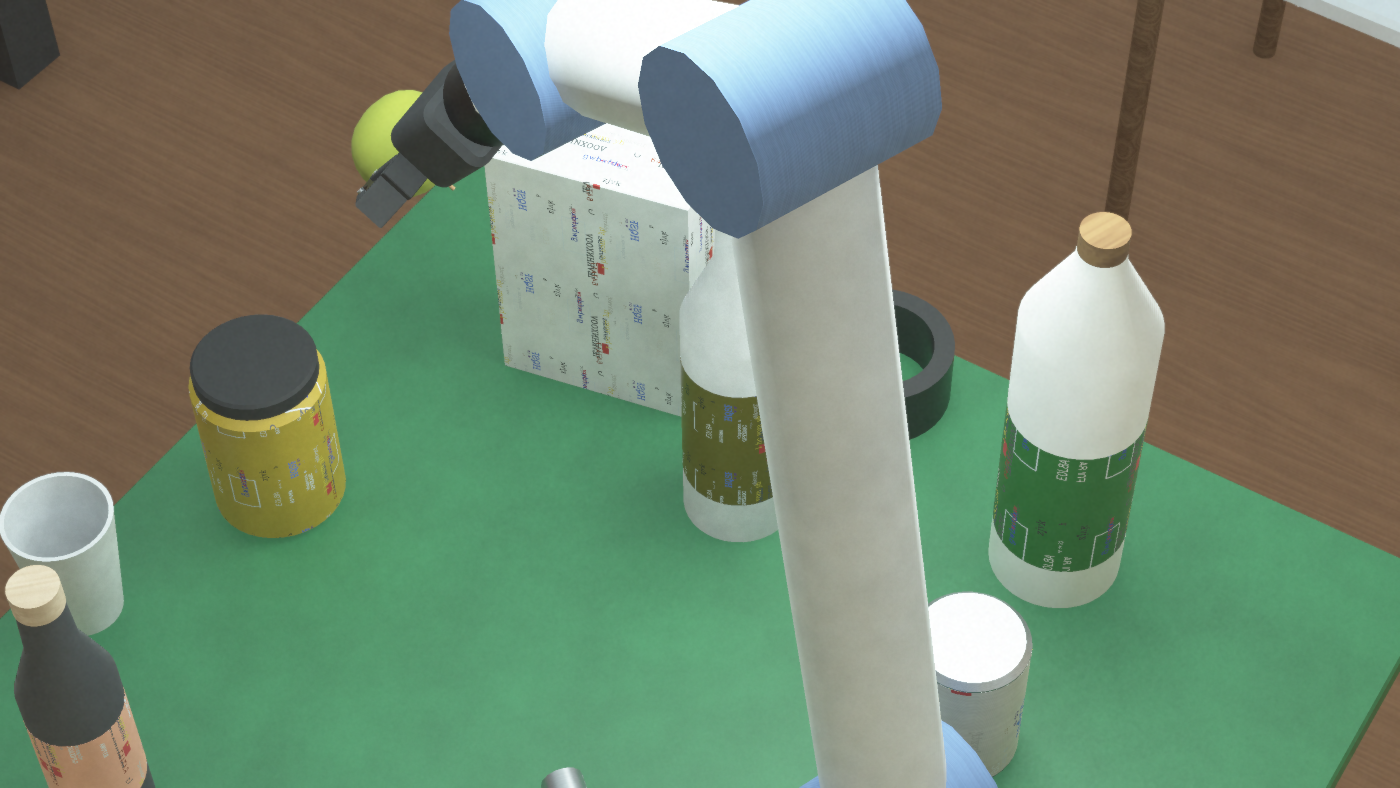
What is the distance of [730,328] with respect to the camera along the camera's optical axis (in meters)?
1.568

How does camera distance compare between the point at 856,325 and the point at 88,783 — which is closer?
the point at 856,325

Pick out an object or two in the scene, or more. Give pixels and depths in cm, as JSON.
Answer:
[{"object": "bottle", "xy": [71, 693], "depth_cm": 145.5}]

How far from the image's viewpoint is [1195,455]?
2.732 m

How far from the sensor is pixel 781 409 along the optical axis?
1.198 meters

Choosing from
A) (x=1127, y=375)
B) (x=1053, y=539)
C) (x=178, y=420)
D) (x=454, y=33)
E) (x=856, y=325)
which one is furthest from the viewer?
(x=178, y=420)

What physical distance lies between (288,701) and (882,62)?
73.1 centimetres

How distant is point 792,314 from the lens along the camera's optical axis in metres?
1.154

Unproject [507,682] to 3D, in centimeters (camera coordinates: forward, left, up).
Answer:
(164.5, 12.5, -18.7)

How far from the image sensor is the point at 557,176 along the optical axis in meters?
1.653

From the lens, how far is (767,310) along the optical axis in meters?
1.160

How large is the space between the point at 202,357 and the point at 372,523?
172 millimetres

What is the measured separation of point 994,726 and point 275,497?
0.499 m

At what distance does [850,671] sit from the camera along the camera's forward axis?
129.7cm

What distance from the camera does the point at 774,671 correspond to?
64.92 inches

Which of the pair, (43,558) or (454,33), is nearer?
(454,33)

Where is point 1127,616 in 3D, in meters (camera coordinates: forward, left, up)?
(1.675, -0.281, -0.147)

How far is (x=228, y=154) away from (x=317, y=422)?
1.457 m
